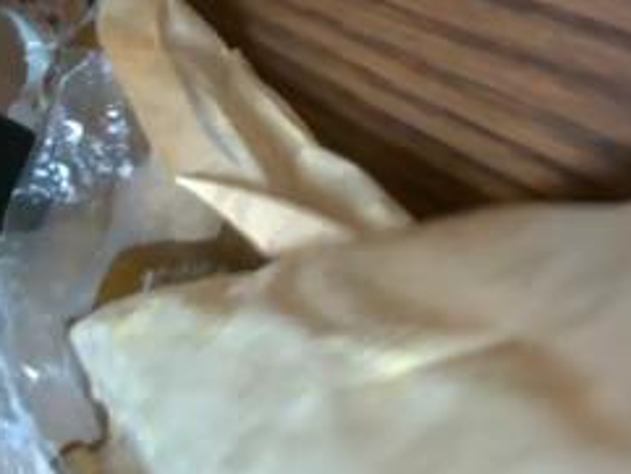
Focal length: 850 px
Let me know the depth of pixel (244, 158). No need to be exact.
5 inches
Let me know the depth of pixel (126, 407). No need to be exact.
5 inches
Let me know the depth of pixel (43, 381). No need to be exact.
5 inches
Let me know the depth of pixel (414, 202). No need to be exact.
5 inches
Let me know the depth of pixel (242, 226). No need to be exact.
5 inches
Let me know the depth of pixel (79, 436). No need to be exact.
5 inches
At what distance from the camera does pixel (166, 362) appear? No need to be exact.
5 inches
